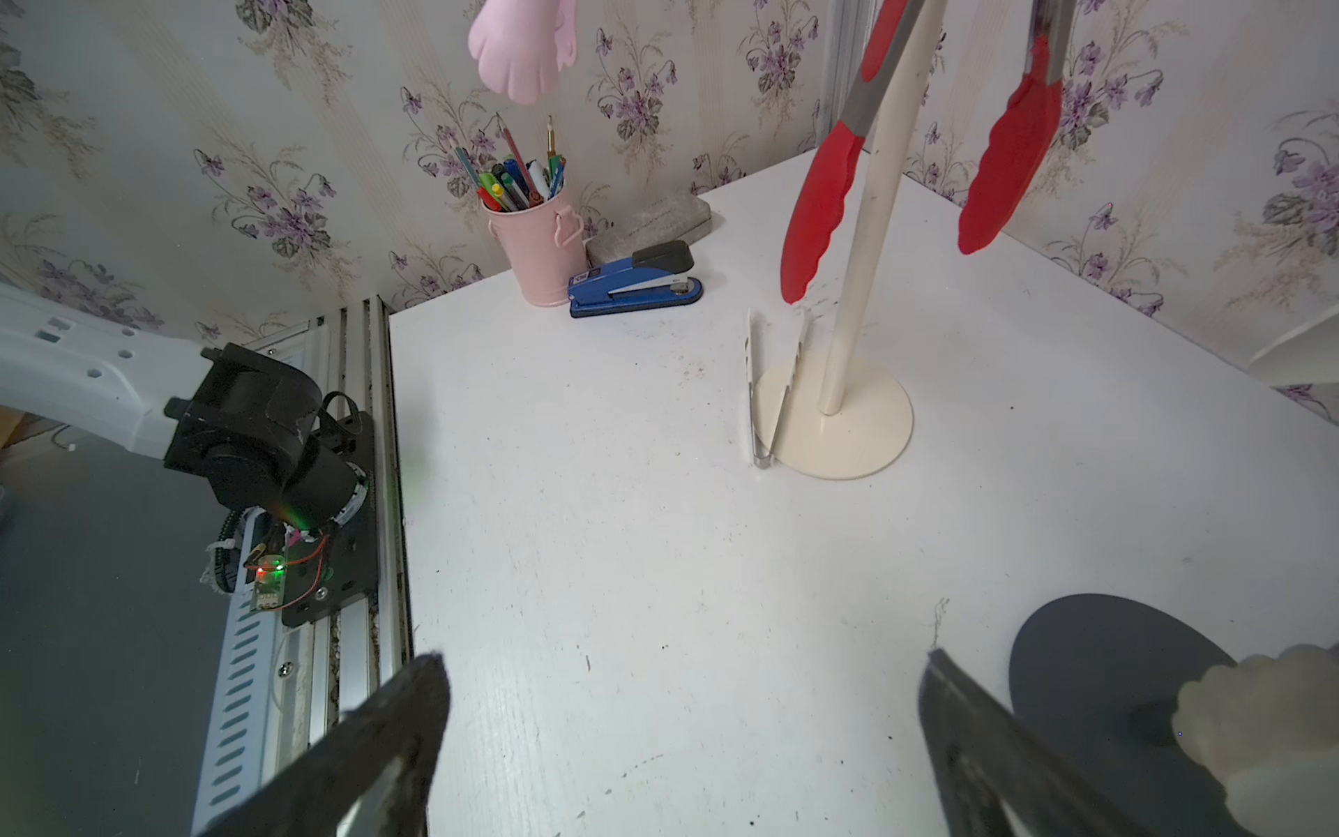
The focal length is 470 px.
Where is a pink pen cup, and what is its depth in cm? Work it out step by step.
Position in the image: (537, 234)
Endpoints: (531, 208), (552, 305)
Size in the image = sqrt((552 - 531)^2 + (305 - 208)^2) = 99 px
Actual size ≈ 10.8 cm
Depth = focal length * actual size / size in the image = 470 * 10.8 / 99 = 51.3 cm
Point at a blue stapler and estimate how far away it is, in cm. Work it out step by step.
Position in the image: (597, 298)
Endpoints: (569, 285), (686, 271)
Size in the image = sqrt((686 - 569)^2 + (285 - 271)^2) = 118 px
Actual size ≈ 13.4 cm
Depth = focal length * actual size / size in the image = 470 * 13.4 / 118 = 53.4 cm
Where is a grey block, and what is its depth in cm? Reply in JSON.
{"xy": [676, 216], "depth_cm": 59.9}
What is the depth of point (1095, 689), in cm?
28.0
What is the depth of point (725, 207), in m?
0.66
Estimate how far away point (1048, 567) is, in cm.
32.9
